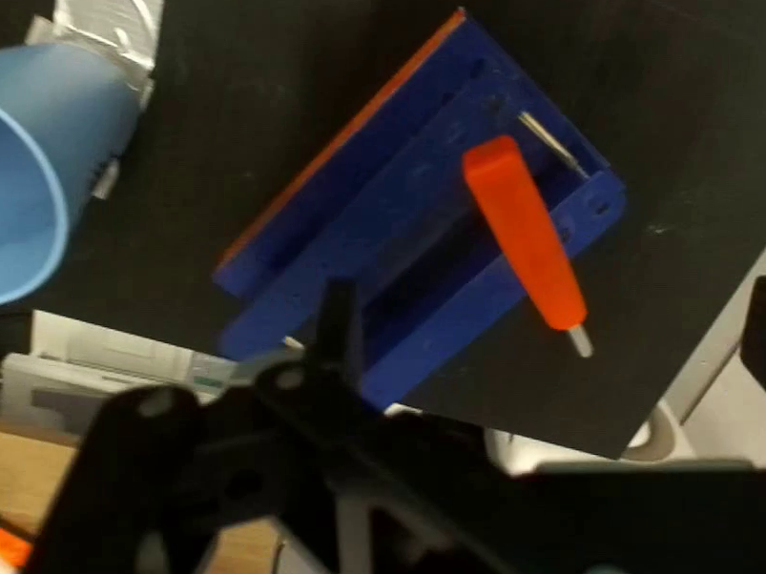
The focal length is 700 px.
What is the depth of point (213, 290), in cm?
44.1
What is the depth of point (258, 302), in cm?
35.8
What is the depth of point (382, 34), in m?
0.377
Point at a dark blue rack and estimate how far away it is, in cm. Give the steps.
Position in the image: (390, 219)
Edges: (317, 158), (490, 325)
Apparent span = √((490 − 317)² + (325 − 158)²) = 240 px
Physical span ≈ 11.9 cm
Distance from the camera = focal length × physical span / apparent span = 700 × 11.9 / 240 = 34.7 cm
